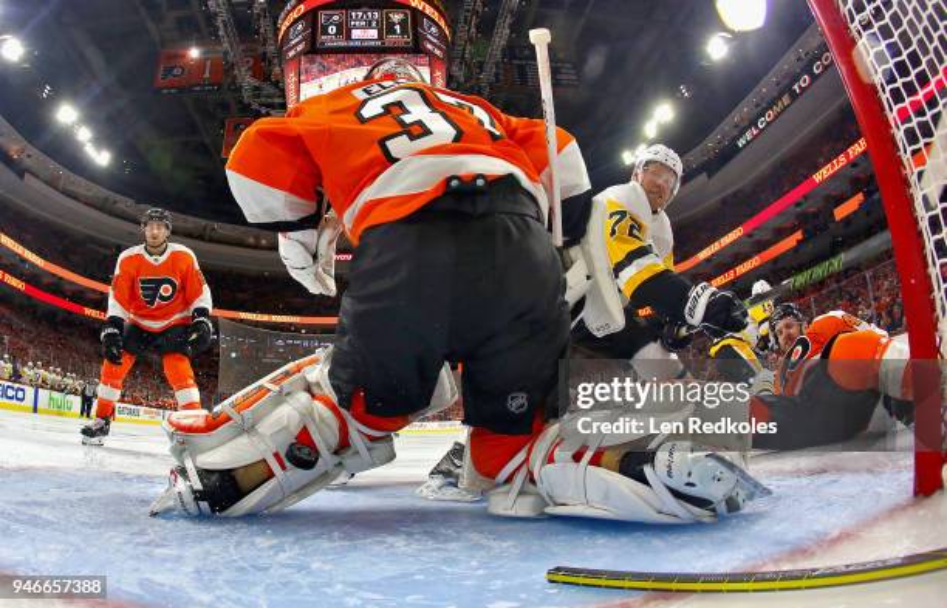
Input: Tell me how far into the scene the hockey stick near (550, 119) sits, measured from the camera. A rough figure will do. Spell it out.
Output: Eight feet.
